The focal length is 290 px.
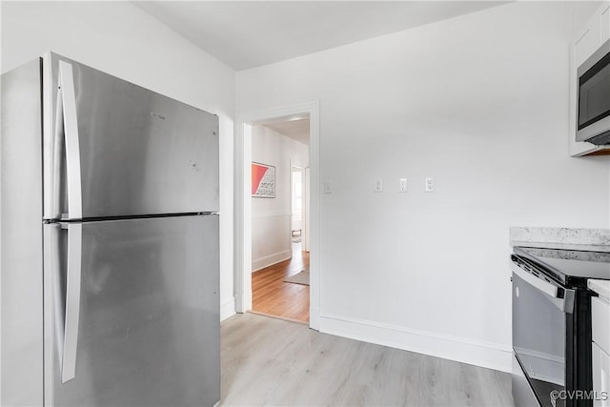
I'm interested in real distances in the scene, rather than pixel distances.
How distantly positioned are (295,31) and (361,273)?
2.04m

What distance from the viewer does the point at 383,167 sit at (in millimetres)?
2369

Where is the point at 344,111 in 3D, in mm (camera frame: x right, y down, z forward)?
(340, -794, 2521)

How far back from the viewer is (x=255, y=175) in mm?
4887

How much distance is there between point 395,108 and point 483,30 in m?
0.76

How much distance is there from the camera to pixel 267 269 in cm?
504

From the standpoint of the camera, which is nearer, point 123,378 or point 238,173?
point 123,378

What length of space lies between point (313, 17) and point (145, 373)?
2.40 meters

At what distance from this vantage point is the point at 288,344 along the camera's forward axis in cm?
237

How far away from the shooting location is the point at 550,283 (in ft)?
3.66

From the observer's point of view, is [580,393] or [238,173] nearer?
[580,393]

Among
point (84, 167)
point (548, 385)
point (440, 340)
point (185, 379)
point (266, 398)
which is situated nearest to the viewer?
point (84, 167)

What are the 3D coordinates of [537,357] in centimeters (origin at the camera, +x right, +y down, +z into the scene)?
(103, 69, 131)

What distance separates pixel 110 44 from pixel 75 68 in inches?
50.5

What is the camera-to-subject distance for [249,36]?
244 cm

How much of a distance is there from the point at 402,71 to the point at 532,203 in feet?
4.33

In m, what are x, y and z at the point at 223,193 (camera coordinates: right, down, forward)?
(-0.81, -0.10, 2.91)

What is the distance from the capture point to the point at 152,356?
4.05 ft

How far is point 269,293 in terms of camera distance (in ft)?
12.1

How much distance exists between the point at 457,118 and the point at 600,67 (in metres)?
0.80

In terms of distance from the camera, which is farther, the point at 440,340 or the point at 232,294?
the point at 232,294

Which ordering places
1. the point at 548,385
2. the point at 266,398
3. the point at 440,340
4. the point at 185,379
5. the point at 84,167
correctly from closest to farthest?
1. the point at 84,167
2. the point at 548,385
3. the point at 185,379
4. the point at 266,398
5. the point at 440,340

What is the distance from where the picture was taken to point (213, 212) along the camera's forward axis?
1.57 m
